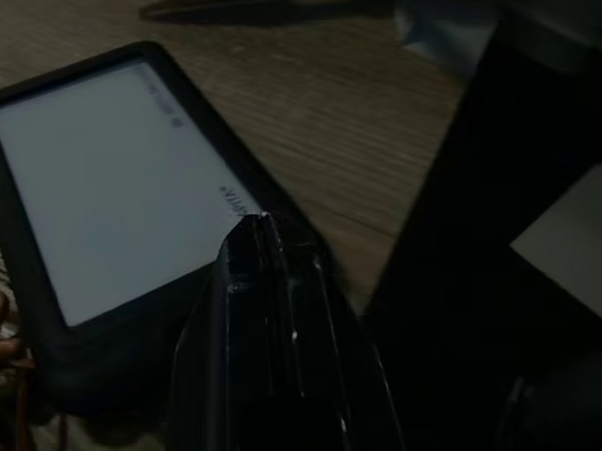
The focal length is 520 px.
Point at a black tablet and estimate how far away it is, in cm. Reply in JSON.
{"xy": [118, 182], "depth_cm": 14.1}
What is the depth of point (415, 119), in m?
0.156
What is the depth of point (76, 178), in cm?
14.3
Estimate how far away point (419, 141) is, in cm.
15.0
